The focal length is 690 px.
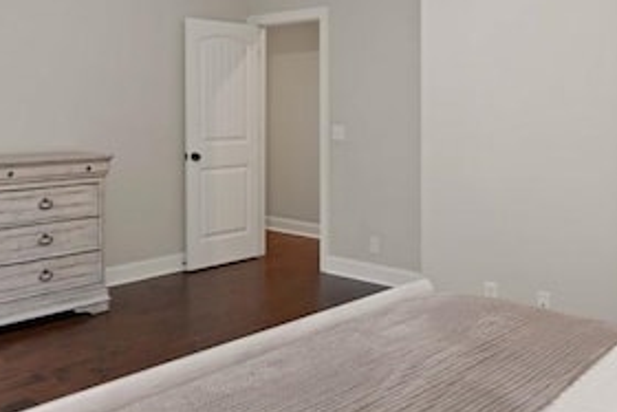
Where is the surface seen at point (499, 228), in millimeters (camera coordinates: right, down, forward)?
(1054, 111, 3833)

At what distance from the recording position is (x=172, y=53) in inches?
212

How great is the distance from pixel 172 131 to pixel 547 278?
3103mm

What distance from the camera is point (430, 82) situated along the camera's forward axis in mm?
4029

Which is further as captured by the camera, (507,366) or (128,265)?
(128,265)

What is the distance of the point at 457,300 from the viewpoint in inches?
95.2

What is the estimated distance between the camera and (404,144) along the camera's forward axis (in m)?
4.99

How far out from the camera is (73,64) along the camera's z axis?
4817 millimetres

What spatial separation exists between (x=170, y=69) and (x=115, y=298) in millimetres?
1811

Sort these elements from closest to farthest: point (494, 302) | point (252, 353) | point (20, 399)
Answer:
point (252, 353) → point (494, 302) → point (20, 399)

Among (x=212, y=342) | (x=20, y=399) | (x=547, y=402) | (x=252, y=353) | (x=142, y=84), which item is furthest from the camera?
(x=142, y=84)

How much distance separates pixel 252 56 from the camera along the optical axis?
5904 mm

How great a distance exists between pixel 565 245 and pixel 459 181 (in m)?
0.68

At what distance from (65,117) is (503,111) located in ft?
9.78

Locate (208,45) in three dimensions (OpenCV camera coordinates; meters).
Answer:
(-0.82, -1.33, 5.58)

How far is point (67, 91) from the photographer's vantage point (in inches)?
189

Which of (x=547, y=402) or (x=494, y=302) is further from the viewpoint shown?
(x=494, y=302)

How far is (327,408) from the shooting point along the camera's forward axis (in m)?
1.59

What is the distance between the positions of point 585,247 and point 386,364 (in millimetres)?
2091

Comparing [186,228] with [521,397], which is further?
[186,228]

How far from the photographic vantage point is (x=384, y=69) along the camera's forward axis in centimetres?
502

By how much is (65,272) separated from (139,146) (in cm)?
127

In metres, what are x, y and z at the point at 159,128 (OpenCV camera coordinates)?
(-1.16, -0.62, 5.39)
